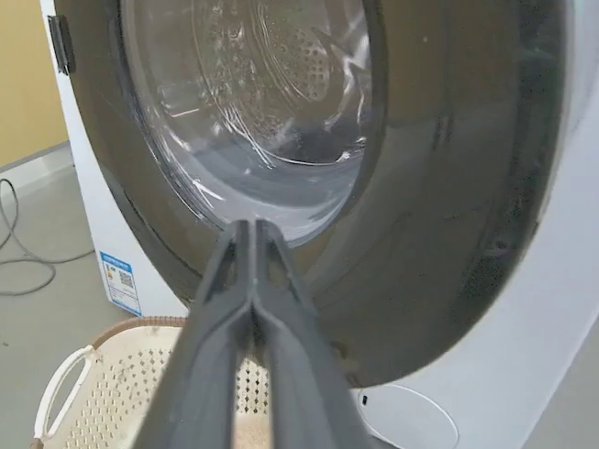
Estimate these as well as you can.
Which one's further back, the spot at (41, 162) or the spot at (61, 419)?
spot at (41, 162)
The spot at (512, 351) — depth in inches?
17.1
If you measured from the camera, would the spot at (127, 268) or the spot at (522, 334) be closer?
spot at (522, 334)
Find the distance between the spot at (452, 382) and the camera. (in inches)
19.0
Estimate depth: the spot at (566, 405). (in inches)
26.9
